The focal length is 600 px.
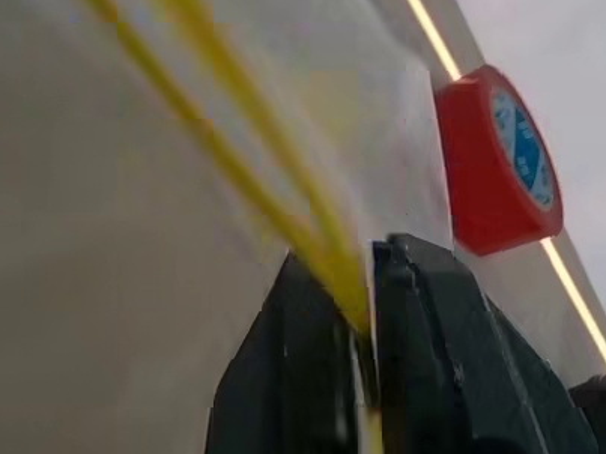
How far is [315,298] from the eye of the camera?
7.6cm

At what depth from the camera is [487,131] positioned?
0.347 m

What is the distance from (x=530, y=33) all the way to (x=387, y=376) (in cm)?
71.8

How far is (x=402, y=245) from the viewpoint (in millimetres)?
86

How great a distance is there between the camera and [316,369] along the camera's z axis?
0.067 m

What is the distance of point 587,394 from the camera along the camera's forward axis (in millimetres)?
398

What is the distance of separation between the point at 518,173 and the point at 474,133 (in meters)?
0.036

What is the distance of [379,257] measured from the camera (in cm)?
8.3

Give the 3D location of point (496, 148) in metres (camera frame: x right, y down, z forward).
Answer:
(0.114, -0.046, 0.345)

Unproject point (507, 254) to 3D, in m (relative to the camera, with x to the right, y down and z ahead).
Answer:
(0.145, 0.020, 0.419)

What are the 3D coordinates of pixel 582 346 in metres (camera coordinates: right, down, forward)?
(0.225, 0.096, 0.479)

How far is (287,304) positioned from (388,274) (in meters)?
0.014

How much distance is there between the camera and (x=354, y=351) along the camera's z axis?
7.2cm

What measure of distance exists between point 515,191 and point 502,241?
36mm

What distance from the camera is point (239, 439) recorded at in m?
0.063

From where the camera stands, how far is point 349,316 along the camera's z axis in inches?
2.94
